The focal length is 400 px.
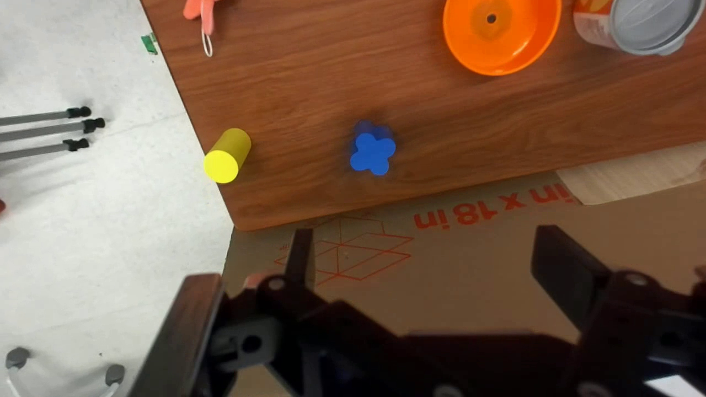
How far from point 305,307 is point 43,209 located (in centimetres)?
151.6

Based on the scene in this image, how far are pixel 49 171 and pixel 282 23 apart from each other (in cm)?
122.1

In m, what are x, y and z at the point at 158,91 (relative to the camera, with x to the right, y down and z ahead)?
(-0.541, -0.300, 1.112)

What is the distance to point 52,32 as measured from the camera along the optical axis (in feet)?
3.450

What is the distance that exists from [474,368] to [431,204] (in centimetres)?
33.6

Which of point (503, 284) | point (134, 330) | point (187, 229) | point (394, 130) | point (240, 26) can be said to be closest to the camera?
point (503, 284)

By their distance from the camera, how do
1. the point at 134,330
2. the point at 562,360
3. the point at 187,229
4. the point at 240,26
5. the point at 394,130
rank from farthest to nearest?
the point at 134,330, the point at 187,229, the point at 394,130, the point at 240,26, the point at 562,360

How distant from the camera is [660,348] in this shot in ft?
0.377

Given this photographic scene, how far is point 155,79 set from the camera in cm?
109.9

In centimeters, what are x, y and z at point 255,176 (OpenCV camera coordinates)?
(-10.2, -2.5, 41.3)

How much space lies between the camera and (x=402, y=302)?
31.2 centimetres

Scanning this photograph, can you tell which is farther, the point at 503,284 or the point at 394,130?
the point at 394,130

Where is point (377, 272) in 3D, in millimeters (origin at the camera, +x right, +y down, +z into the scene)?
(19, 62, 349)

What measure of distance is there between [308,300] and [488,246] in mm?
275

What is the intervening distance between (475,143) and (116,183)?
46.87 inches

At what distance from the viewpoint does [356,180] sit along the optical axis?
16.27 inches

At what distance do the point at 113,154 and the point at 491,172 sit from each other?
1160 millimetres

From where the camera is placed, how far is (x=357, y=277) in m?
0.348

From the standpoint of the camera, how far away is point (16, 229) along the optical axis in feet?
4.263

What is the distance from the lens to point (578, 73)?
1.187 ft

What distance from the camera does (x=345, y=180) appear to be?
1.356 feet

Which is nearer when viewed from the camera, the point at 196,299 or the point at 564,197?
the point at 196,299
